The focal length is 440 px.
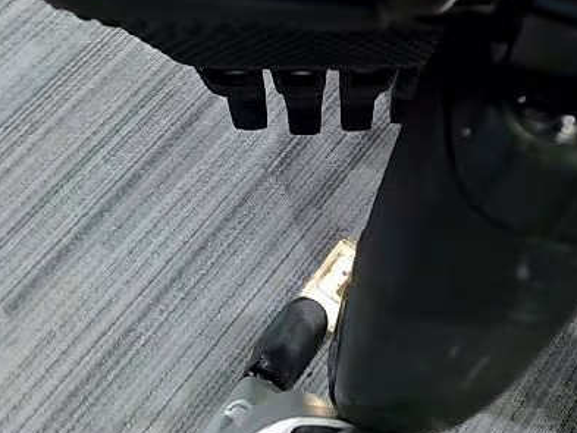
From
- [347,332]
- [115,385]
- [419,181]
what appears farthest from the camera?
[115,385]

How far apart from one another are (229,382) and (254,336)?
6.3cm

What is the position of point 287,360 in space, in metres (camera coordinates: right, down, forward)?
(0.000, 0.181, 0.576)

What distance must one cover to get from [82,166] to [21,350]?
25.0cm

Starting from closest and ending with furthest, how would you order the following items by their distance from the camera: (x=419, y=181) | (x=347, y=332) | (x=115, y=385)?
(x=419, y=181), (x=347, y=332), (x=115, y=385)

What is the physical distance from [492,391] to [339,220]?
565 mm

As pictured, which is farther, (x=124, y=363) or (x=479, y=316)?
(x=124, y=363)

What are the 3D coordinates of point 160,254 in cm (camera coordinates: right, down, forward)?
(-17.1, 5.1, 63.3)

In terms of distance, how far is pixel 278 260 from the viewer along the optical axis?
2.039 ft

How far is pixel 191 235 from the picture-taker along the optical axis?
0.635 metres

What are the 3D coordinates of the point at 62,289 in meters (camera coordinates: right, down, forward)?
(-0.294, 0.095, 0.629)

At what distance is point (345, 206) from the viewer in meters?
0.632

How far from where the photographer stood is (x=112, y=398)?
598mm

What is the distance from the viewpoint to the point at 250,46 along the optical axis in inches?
2.88

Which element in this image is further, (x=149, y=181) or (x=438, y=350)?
(x=149, y=181)

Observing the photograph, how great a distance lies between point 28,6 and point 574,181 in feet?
2.848

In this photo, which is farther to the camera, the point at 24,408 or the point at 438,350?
the point at 24,408

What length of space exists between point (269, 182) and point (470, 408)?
58.6 cm

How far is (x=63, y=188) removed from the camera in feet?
2.162

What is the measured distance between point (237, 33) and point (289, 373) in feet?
1.822

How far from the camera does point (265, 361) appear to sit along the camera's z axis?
57.0cm

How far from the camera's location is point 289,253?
62.3cm

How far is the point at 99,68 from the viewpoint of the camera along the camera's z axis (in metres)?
0.698
